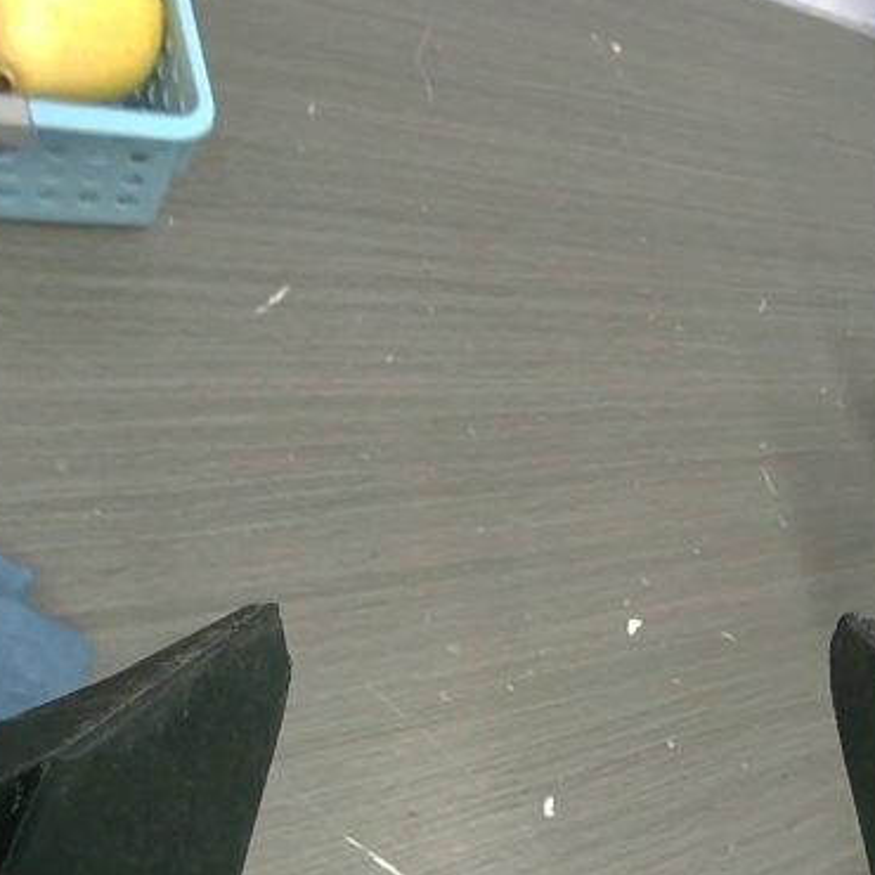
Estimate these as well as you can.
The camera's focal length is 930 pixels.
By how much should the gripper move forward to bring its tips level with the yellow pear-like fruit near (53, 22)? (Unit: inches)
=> Along where the gripper points, the separation between its tips and the yellow pear-like fruit near (53, 22) is 10.3 inches.
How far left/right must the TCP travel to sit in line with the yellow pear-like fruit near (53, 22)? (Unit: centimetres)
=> Relative to the jaws, the side-to-side position of the yellow pear-like fruit near (53, 22) is 18.3 centimetres to the left.
